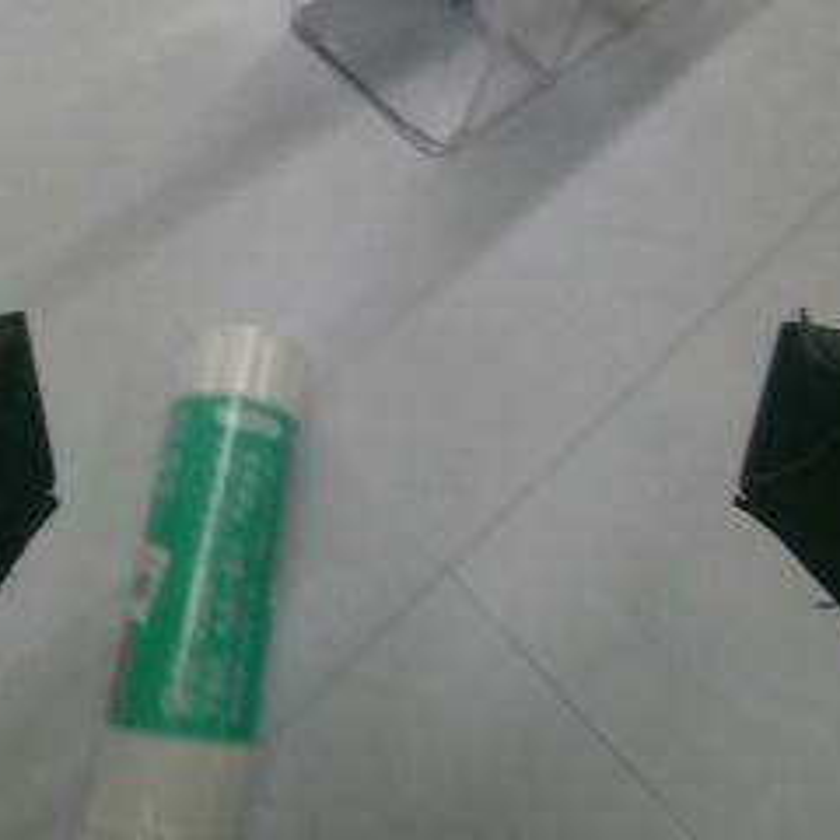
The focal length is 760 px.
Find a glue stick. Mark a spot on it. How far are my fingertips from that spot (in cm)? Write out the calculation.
Where the fingertips would meet: pixel (380, 387), depth: about 10.8 cm
Glue stick: pixel (173, 768), depth: about 11.3 cm
Forward = object depth - fingertip depth = 11.3 - 10.8 = 0.5 cm
Right of the fingertips: about -3.1 cm
Down from the fingertips: about 5.6 cm
Distance = sqrt(forward^2 + right^2 + down^2) = sqrt(0.5^2 + (-3.1)^2 + 5.6^2) = 6.4 cm
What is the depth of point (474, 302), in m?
0.175
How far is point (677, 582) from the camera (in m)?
0.158
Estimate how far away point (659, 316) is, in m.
0.180
